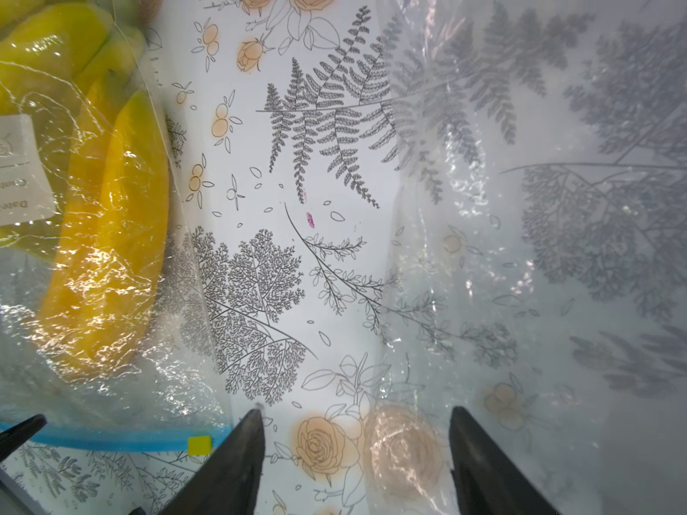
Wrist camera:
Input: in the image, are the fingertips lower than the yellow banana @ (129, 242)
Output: yes
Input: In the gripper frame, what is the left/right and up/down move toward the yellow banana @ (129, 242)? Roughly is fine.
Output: 0.13 metres left and 0.02 metres up
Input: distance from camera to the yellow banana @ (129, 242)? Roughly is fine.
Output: about 0.17 metres
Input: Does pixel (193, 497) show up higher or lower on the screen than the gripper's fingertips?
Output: lower
